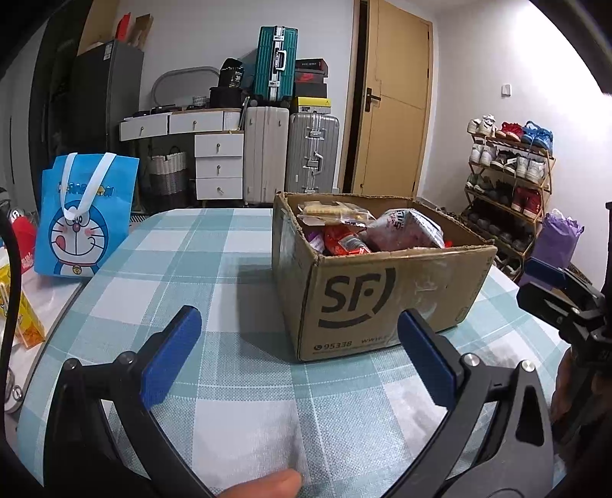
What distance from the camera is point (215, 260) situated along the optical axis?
0.405 m

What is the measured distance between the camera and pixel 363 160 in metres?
2.809

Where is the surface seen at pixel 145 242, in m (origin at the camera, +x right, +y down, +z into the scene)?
(-0.330, 0.003, 0.433)

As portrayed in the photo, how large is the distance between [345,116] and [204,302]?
9.857 feet

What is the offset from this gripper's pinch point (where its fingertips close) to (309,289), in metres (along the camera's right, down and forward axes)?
(0.009, 0.006, 0.065)

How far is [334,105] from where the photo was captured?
261.7 cm

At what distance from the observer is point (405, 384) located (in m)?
0.205

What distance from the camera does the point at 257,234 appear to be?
1.691 ft

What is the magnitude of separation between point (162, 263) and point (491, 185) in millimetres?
2506

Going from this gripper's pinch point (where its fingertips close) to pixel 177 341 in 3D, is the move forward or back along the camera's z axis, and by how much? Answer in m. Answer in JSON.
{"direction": "back", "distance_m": 0.049}

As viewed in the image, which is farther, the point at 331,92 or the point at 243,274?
the point at 331,92

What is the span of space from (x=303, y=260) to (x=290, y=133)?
209.5 cm

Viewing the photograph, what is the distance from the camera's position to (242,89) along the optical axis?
1853 millimetres

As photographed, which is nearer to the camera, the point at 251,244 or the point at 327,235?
the point at 327,235

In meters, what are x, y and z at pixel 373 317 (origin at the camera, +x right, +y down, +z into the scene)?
(0.075, 0.076, 0.219)

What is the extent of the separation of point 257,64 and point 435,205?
2806 millimetres

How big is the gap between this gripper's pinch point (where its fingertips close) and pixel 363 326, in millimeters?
124

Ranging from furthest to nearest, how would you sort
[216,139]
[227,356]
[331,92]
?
1. [331,92]
2. [216,139]
3. [227,356]

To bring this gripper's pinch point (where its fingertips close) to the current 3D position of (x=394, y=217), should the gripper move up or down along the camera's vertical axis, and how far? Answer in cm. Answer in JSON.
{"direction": "up", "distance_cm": 6.3}

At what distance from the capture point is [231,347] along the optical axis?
9.74 inches

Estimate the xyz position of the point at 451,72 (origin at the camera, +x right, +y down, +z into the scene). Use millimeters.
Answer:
(2135, -2348, 2126)

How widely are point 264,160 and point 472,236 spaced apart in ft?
6.714

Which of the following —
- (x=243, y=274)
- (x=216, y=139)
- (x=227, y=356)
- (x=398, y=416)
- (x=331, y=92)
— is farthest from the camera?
(x=331, y=92)

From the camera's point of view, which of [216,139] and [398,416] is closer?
[398,416]

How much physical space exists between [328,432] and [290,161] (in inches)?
86.28

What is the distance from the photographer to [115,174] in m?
0.423

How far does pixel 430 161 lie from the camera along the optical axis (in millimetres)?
2926
